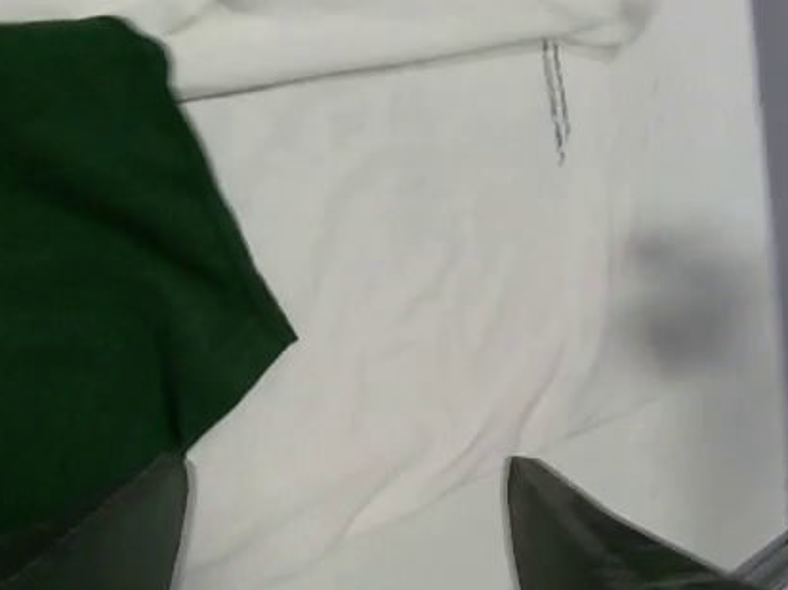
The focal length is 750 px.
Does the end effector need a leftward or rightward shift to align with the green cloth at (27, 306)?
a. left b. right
a
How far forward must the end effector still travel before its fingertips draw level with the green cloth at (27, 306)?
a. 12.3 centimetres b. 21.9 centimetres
a
